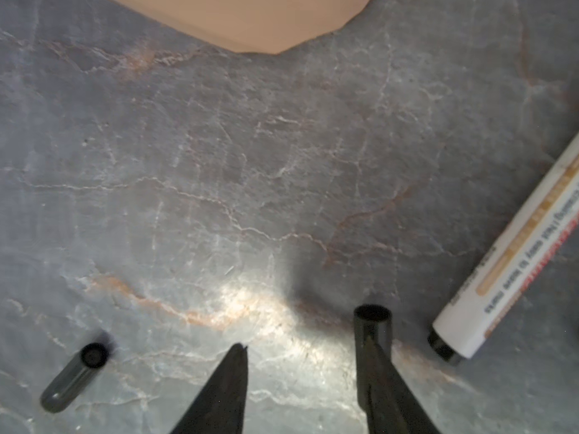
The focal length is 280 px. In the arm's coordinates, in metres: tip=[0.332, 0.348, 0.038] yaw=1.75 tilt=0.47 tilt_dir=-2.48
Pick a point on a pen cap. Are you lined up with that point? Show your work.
Pen cap: pixel (373, 320)
Spot straight below the gripper: (314, 325)
Error right in the image ≈ 0.024 m
Error up in the image ≈ 0.009 m
Image right, in the arm's axes = (cos(yaw), sin(yaw)) = (cos(1.75), sin(1.75)) = (-0.178, 0.984)
Image up, in the arm's axes = (-sin(yaw), cos(yaw)) = (-0.984, -0.178)
Move = error right × image right + error up × image up = 0.024 × (-0.178, 0.984) + 0.009 × (-0.984, -0.178) = (-0.013, 0.022) m
Target = tip + move = (0.332, 0.348) + (-0.013, 0.022) = (0.319, 0.370) m
Length of the move = √((-0.013)² + 0.022²) = 0.026 m
Lined up (within 0.02 m)? 0.026 ≥ 0.02, so no
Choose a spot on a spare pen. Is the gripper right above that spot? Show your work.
Spare pen: pixel (558, 217)
Spot straight below the gripper: (314, 325)
Error right in the image ≈ 0.077 m
Error up in the image ≈ 0.045 m
Image right, in the arm's axes = (cos(yaw), sin(yaw)) = (cos(1.75), sin(1.75)) = (-0.178, 0.984)
Image up, in the arm's axes = (-sin(yaw), cos(yaw)) = (-0.984, -0.178)
Move = error right × image right + error up × image up = 0.077 × (-0.178, 0.984) + 0.045 × (-0.984, -0.178) = (-0.058, 0.068) m
Target = tip + move = (0.332, 0.348) + (-0.058, 0.068) = (0.274, 0.416) m
Length of the move = √((-0.058)² + 0.068²) = 0.089 m
Lined up (within 0.02 m)? 0.089 ≥ 0.02, so no
